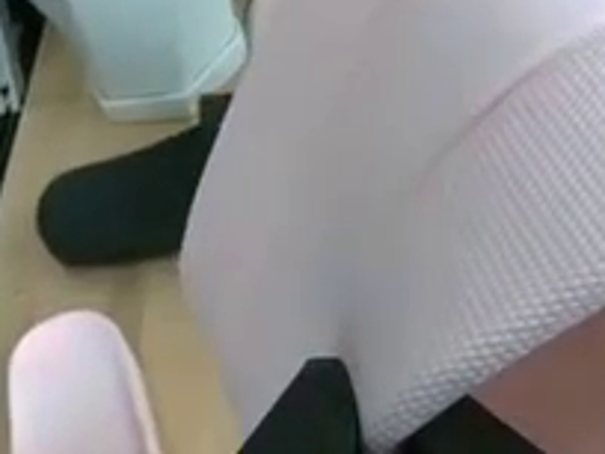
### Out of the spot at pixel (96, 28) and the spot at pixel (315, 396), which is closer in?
the spot at pixel (315, 396)

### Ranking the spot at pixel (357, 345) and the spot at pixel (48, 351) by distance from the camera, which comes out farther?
the spot at pixel (48, 351)

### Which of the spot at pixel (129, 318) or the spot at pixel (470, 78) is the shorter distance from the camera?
the spot at pixel (470, 78)

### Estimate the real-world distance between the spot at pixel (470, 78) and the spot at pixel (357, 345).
~1.3 inches

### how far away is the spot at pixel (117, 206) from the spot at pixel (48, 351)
~4.4 inches

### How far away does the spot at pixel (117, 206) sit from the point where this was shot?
~25.0 inches

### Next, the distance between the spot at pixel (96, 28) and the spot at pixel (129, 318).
~7.6 inches

